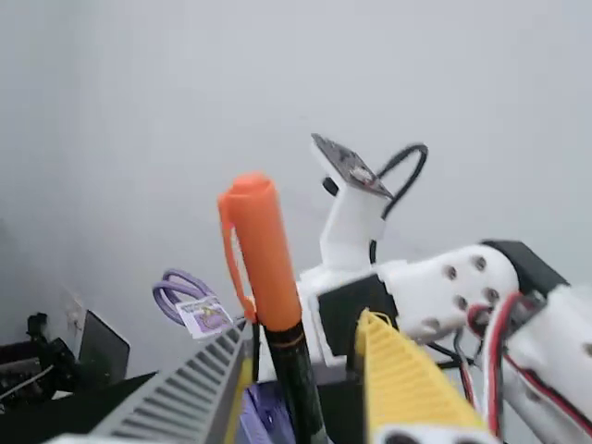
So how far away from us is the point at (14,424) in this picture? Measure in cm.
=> 41.6 cm
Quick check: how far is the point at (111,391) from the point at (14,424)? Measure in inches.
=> 3.9 in
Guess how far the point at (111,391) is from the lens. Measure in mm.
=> 484 mm
